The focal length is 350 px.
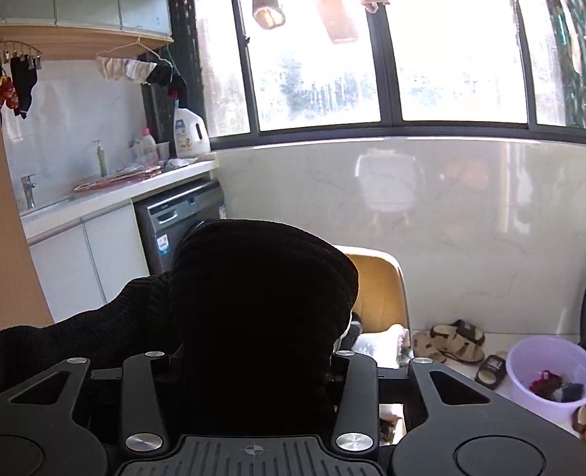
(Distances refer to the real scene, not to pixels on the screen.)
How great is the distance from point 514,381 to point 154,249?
1.640 metres

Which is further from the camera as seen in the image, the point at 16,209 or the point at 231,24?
the point at 231,24

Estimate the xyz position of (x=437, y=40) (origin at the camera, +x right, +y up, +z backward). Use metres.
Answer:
(0.775, 1.005, -1.533)

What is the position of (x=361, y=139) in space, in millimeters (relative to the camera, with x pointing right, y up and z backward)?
(349, 490, -1730)

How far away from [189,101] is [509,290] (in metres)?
2.139

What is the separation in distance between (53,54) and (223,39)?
101.4 centimetres

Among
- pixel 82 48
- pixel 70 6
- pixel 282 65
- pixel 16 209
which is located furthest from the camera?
pixel 282 65

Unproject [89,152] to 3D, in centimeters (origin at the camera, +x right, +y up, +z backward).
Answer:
(-111.1, 49.2, -171.7)

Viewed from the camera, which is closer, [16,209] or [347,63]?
[16,209]

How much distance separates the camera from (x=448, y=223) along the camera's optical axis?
1698mm

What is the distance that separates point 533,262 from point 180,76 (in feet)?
6.996

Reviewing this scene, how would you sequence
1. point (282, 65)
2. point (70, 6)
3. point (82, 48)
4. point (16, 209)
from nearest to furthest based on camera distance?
point (16, 209) → point (70, 6) → point (82, 48) → point (282, 65)

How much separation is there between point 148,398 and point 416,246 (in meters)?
1.851

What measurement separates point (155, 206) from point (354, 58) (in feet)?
4.188

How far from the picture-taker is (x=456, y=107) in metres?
1.629

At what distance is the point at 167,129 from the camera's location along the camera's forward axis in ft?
6.893

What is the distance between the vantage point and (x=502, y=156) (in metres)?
1.498

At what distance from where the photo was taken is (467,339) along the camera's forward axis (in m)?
1.636

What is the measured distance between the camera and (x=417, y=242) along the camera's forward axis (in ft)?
5.852

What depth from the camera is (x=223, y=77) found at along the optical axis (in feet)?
6.538

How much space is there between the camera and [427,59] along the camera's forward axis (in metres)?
1.593

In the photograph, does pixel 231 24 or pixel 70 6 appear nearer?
pixel 70 6

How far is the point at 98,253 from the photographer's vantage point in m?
1.260
